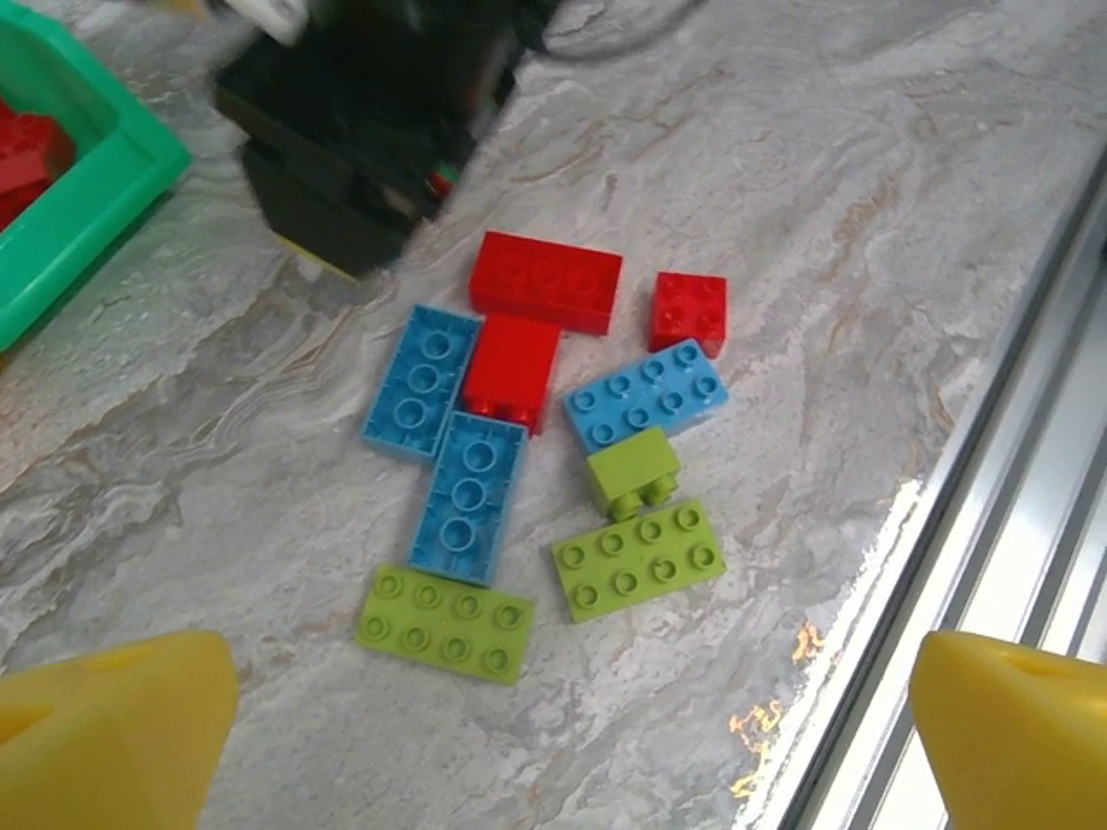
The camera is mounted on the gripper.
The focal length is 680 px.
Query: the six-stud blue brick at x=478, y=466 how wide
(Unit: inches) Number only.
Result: 1.2
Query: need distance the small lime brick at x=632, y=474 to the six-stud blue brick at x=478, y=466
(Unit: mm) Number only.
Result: 63
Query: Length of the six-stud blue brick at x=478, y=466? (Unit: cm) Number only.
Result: 6.4
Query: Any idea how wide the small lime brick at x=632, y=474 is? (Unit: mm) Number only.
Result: 35
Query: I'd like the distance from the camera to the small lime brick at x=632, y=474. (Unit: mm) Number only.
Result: 258
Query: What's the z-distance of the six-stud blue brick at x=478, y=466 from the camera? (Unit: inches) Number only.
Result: 10.8
